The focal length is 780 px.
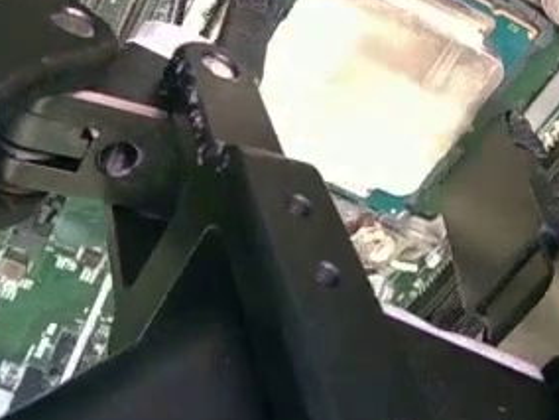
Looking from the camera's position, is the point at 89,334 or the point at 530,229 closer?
the point at 530,229

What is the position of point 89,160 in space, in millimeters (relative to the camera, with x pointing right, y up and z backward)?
(-24, 6, -101)

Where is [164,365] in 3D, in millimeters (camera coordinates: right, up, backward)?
(-10, -13, -70)

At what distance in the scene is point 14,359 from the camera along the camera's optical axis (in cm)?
22.6

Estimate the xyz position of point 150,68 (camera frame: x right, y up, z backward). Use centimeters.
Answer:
(-1.8, 2.1, -11.2)

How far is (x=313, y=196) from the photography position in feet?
0.290

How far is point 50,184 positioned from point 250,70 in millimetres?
38

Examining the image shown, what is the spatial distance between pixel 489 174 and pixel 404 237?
42 mm

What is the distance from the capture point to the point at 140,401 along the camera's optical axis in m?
0.066

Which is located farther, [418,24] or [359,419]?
[418,24]

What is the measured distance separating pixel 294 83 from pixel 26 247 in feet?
0.283

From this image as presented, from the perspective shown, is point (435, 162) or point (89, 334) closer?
point (435, 162)

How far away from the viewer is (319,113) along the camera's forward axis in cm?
15.6

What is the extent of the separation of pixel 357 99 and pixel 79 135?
6.9cm

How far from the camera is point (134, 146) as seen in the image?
0.346 feet

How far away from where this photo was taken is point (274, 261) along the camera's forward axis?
77 mm

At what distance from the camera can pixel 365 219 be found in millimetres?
175

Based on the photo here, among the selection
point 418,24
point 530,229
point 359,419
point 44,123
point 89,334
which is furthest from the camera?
point 89,334

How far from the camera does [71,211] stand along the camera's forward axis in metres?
0.189

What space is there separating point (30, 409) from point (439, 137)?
11.1 centimetres

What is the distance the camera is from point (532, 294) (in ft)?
0.377

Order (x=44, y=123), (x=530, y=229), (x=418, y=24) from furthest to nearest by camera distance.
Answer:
(x=418, y=24) > (x=530, y=229) > (x=44, y=123)

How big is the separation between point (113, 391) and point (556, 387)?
0.174 ft
